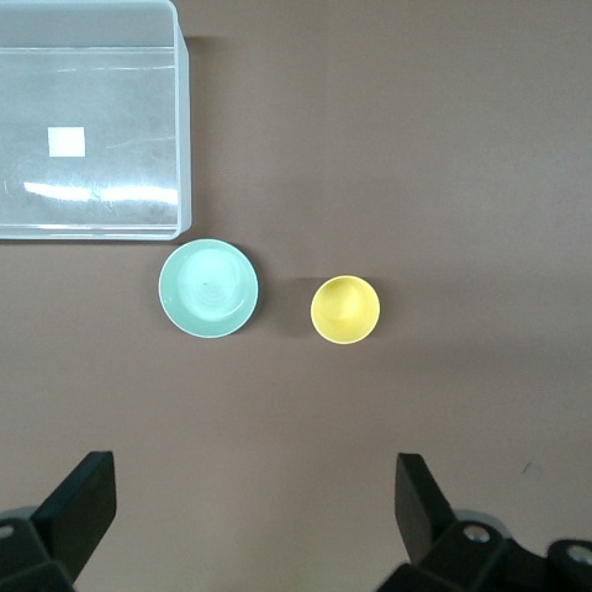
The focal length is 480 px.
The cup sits 601 millimetres from the camera.
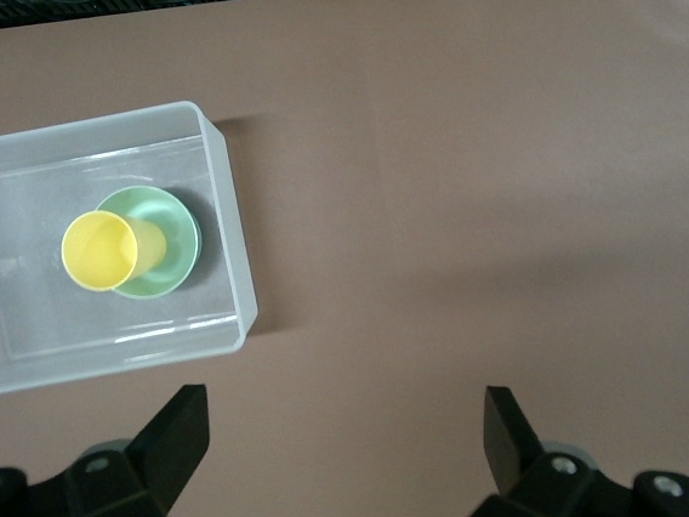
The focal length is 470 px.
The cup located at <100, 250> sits 491 millimetres from the camera.
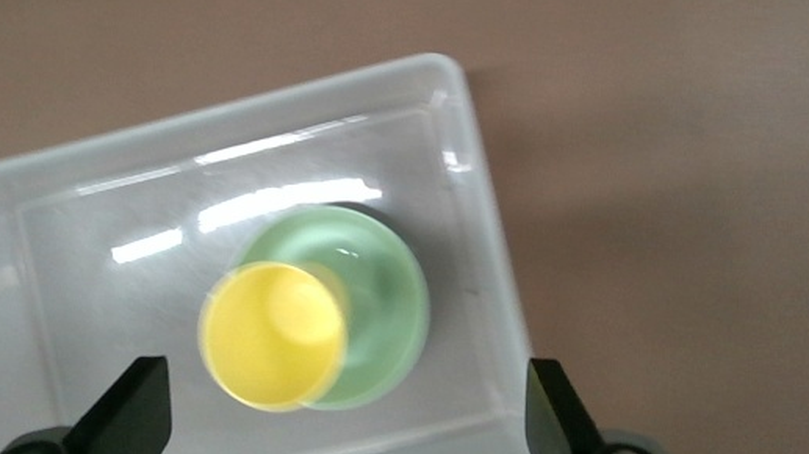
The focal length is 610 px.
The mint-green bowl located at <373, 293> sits 405 millimetres from the camera.
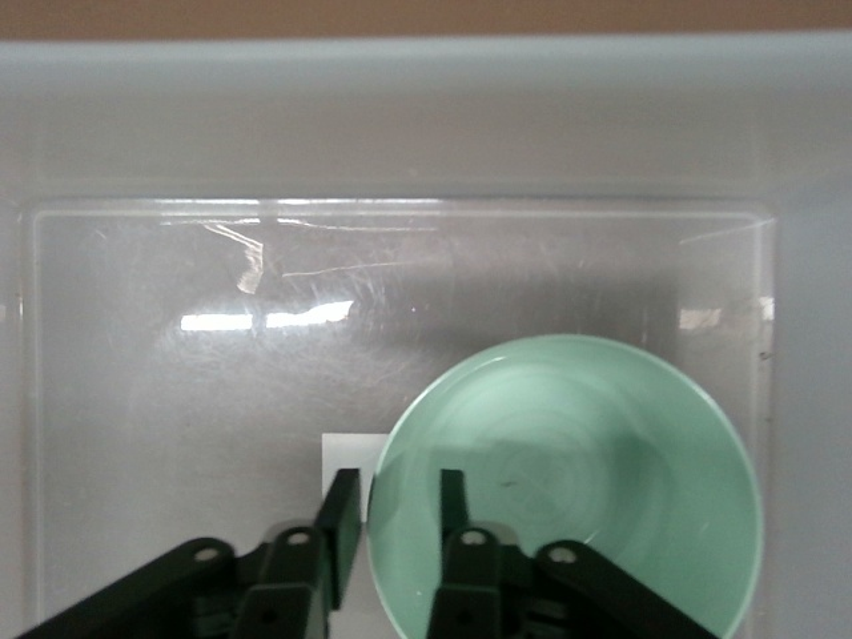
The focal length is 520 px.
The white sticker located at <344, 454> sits 210 millimetres from the camera.
